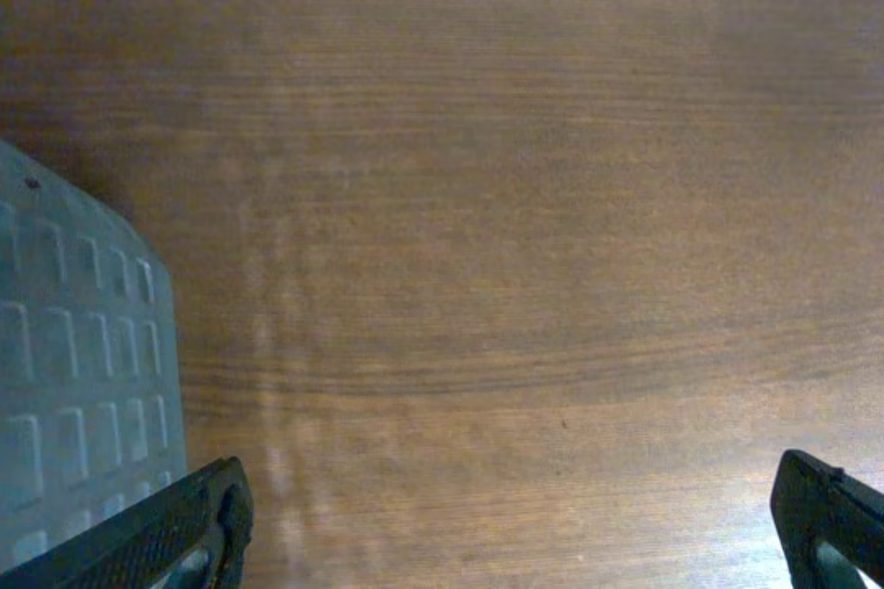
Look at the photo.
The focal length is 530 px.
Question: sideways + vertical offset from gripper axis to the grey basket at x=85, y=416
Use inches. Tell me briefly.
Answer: The gripper should go 6.8in to the left and 2.6in down.

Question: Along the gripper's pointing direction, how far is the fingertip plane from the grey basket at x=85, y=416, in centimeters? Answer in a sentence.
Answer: Measured along the approach axis, the fingertips are short of the grey basket at x=85, y=416 by 9.9cm.

